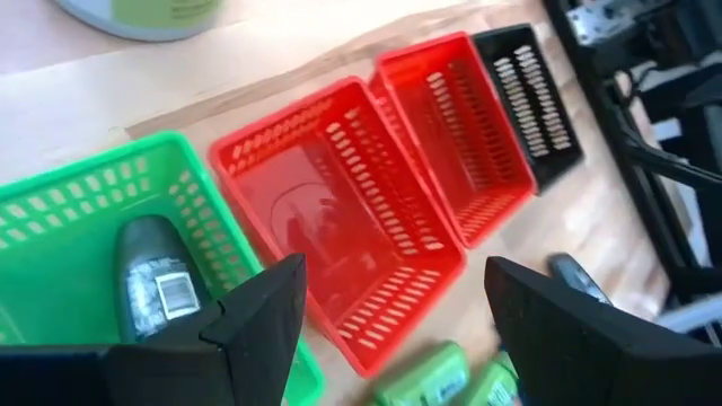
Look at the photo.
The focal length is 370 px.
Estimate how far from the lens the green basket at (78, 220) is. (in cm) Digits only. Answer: 18.3
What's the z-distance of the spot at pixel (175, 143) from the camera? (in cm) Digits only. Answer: 17.1
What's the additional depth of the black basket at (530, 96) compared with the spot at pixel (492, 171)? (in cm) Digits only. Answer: 5.3
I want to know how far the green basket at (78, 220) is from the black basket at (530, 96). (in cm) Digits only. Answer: 40.9
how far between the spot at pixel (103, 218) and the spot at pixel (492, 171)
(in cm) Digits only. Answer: 30.2
